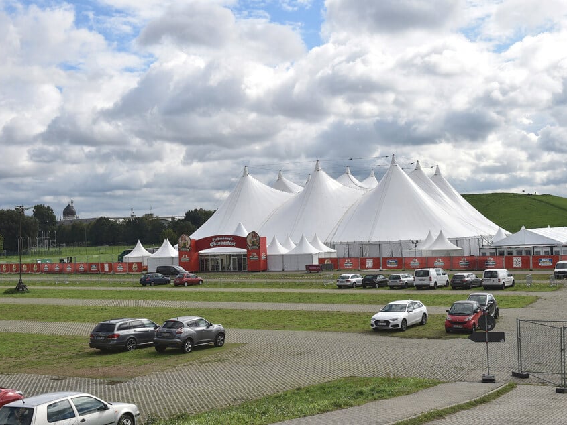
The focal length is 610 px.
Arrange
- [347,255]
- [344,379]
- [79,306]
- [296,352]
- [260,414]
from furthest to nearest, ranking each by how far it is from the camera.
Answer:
[347,255] > [79,306] > [296,352] > [344,379] > [260,414]

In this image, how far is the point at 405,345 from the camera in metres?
23.2

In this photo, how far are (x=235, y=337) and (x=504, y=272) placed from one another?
1017 inches

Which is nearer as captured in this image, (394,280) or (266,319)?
(266,319)

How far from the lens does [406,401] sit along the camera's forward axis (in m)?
14.1

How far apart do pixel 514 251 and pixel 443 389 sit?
57.8 metres

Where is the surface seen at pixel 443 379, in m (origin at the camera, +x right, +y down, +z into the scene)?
(4.47, 4.69, 17.08)

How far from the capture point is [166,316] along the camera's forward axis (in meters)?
34.1

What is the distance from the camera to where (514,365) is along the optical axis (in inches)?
729

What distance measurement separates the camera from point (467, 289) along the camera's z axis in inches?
1767

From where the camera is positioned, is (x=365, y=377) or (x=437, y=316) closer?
(x=365, y=377)

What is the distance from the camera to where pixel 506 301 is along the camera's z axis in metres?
35.7

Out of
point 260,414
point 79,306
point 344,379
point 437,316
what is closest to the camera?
point 260,414

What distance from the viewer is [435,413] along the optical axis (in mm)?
12545

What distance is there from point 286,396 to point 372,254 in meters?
59.3

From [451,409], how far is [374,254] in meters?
60.9

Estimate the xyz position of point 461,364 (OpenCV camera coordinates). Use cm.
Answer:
(559, 476, 1908)

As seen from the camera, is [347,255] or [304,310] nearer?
[304,310]

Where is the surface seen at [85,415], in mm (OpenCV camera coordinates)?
(-3811, 3910, 11832)

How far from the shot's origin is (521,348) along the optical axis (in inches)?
747

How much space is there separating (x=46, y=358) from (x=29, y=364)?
1047 mm

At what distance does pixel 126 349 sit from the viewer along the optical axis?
960 inches

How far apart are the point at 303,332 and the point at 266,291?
69.7ft
